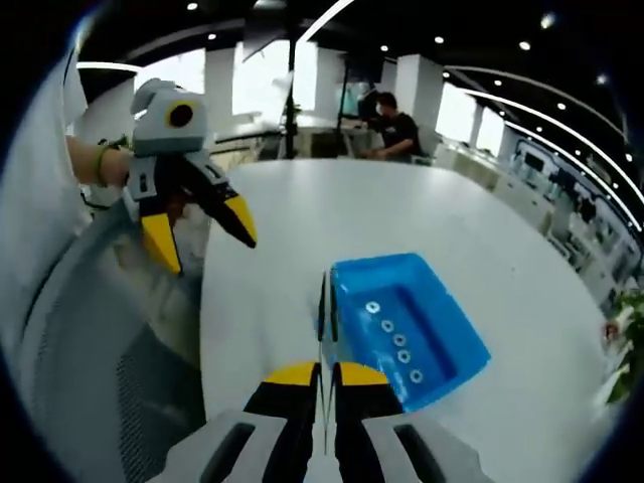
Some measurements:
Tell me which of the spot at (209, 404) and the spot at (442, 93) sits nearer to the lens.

The spot at (209, 404)

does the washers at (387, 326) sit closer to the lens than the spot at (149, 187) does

No

